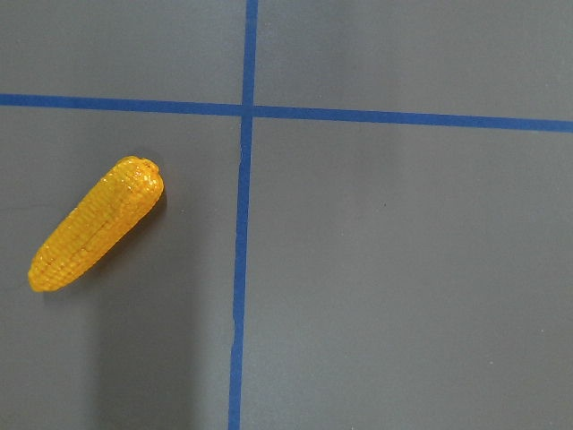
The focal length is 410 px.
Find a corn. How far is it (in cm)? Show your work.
Pixel: (130, 188)
Edge pixels: (32, 288), (155, 165)
Size in the image = sqrt((155 - 32)^2 + (288 - 165)^2) = 174 px
Real size ≈ 13.5 cm
Depth = focal length * real size / size in the image = 410 * 13.5 / 174 = 31.8 cm
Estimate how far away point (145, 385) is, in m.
0.356
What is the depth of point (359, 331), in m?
0.366
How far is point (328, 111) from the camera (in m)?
0.365
